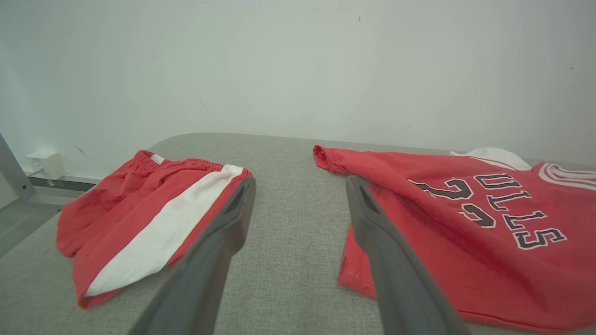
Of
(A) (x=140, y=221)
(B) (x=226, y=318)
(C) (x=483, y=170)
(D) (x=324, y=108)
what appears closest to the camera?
(B) (x=226, y=318)

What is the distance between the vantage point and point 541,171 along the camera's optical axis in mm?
341

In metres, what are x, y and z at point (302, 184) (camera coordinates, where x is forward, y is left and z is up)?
(0.317, -0.007, -0.013)

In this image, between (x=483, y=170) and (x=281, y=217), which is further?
(x=483, y=170)

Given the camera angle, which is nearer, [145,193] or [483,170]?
[145,193]

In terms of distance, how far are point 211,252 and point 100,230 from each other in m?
0.215

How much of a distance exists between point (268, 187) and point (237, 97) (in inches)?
16.30

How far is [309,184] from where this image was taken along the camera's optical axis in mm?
317

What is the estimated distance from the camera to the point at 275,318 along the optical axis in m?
0.178

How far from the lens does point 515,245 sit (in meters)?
0.235

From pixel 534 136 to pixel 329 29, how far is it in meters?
0.660

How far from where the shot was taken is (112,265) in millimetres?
172

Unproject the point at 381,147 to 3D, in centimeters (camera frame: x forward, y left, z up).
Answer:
(46.8, -17.5, 5.9)

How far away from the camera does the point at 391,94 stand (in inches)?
23.41

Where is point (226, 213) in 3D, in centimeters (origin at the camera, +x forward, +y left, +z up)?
(8.3, 2.6, -1.4)

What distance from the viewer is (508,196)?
0.955 feet

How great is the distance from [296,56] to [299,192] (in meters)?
0.419

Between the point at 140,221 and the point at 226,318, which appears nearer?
the point at 226,318

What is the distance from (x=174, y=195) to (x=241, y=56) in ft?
1.571

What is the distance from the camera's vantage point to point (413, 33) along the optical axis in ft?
1.721

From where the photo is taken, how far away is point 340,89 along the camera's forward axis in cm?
59.7

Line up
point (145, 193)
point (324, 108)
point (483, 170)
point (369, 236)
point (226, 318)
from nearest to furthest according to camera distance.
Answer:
point (369, 236)
point (226, 318)
point (145, 193)
point (483, 170)
point (324, 108)

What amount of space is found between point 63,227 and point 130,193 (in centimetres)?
6.7
